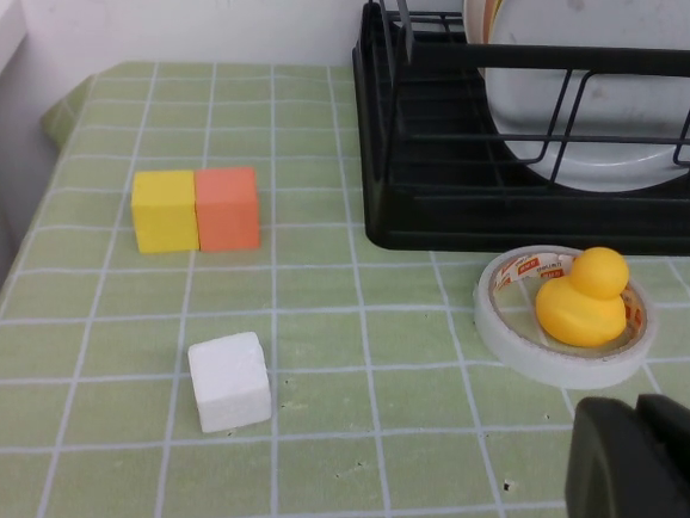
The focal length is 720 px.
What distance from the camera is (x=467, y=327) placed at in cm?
41.9

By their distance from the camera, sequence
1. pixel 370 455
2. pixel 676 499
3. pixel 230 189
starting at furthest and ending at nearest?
pixel 230 189 > pixel 370 455 > pixel 676 499

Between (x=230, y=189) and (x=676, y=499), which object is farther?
(x=230, y=189)

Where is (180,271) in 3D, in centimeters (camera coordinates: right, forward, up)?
(-10.2, 44.9, -0.8)

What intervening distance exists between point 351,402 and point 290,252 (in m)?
0.131

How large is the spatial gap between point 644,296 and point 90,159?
0.399 meters

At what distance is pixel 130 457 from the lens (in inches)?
13.45

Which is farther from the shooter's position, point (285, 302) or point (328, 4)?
point (328, 4)

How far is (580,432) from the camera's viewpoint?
109mm

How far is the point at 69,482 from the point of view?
330mm

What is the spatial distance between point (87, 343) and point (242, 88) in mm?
326

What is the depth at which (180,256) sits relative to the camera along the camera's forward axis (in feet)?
1.510

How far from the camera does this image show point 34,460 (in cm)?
33.9

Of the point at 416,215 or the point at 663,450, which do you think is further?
the point at 416,215

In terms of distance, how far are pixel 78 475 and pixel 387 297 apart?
0.644 ft

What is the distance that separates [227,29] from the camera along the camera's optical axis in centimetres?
68.5

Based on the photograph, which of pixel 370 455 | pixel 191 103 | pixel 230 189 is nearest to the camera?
pixel 370 455

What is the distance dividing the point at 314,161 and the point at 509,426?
0.274m

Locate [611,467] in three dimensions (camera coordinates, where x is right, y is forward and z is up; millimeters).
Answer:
(33, 89, -26)

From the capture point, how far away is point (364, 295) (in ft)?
1.434

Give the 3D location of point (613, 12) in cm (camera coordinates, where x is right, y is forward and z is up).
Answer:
(17.2, 46.8, 15.9)

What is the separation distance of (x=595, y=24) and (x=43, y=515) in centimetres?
42.5

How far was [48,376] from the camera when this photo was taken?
1.241 ft
